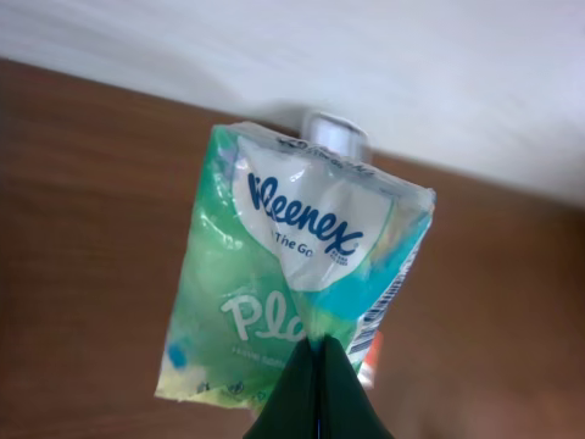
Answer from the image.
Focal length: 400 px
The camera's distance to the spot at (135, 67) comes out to 511 millimetres.
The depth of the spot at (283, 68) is 521 millimetres.
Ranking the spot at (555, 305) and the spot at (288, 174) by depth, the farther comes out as the spot at (555, 305).
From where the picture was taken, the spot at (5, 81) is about 479 millimetres away.
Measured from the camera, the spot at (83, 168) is 478 millimetres away.
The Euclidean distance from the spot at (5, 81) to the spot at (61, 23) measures 100 millimetres.
